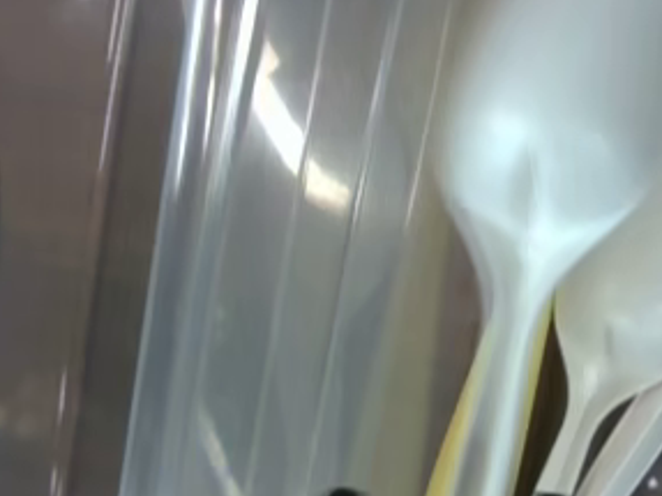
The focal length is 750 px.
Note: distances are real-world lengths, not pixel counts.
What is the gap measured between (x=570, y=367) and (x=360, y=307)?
6.4 centimetres

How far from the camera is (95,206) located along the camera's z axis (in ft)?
0.860

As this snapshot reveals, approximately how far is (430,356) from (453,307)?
1.5cm

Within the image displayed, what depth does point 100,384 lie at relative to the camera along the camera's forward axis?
26.4 centimetres

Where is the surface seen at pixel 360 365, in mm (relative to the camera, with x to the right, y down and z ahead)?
(9, 33, 212)

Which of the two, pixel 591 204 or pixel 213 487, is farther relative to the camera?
pixel 213 487

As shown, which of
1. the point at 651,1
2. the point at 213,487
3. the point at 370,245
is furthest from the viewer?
the point at 213,487

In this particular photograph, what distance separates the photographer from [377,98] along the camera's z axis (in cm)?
20.6

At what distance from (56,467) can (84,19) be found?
15.3cm

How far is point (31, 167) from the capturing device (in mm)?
277

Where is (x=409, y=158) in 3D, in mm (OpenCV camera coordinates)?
(22, -24, 202)

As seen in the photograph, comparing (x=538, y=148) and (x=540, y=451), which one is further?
(x=540, y=451)

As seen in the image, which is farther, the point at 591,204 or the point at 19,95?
the point at 19,95

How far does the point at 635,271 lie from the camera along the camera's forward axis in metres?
0.160

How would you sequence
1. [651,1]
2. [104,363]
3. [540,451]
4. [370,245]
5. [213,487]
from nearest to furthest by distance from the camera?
[651,1]
[540,451]
[370,245]
[213,487]
[104,363]

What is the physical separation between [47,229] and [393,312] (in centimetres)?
13.4

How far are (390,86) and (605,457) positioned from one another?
0.111 metres

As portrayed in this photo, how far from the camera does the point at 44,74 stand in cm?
27.2

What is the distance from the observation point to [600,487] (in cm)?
17.2

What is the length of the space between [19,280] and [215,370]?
89 mm

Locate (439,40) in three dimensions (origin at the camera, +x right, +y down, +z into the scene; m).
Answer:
(0.029, -0.055, 0.196)

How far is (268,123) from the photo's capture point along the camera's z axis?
0.225 meters

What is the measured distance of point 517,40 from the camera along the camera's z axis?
15.9cm
